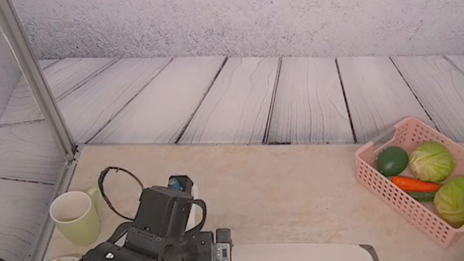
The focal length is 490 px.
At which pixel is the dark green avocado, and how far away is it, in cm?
(392, 161), 115.0 cm
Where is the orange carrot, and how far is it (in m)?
(410, 185), 1.116 m
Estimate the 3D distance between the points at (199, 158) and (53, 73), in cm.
38.5
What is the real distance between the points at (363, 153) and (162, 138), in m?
0.522
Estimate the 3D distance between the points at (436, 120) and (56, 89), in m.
0.925
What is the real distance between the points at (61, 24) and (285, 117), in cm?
53.7
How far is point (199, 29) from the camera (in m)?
1.031
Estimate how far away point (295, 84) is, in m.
1.134
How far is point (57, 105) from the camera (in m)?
1.169
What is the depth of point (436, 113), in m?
1.201
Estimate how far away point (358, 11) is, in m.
0.997
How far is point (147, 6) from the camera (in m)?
0.992
